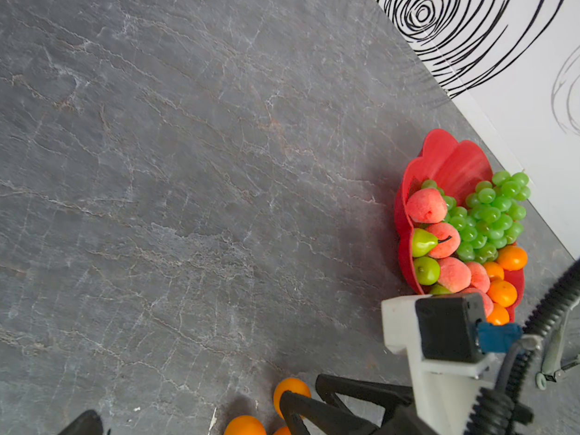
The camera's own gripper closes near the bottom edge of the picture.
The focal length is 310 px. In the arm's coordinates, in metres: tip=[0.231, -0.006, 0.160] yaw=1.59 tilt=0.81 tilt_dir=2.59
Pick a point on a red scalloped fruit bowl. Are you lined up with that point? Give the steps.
Red scalloped fruit bowl: at (451, 162)
Where the gripper would land if it went straight down: (144, 355)
Offset right in the picture ≈ 0.375 m
Offset up in the picture ≈ 0.207 m
Picture right, in the arm's axes = (cos(yaw), sin(yaw)) = (cos(1.59), sin(1.59)) = (-0.019, 1.000)
Picture up, in the arm's axes = (-sin(yaw), cos(yaw)) = (-1.000, -0.019)
Move = offset right × picture right + offset up × picture up = 0.375 × (-0.019, 1.000) + 0.207 × (-1.000, -0.019) = (-0.214, 0.371) m
New position = tip + move = (0.231, -0.006) + (-0.214, 0.371) = (0.017, 0.365) m
Distance to move = √((-0.214)² + 0.371²) = 0.428 m
Lined up (within 0.02 m)? 0.428 ≥ 0.02, so no
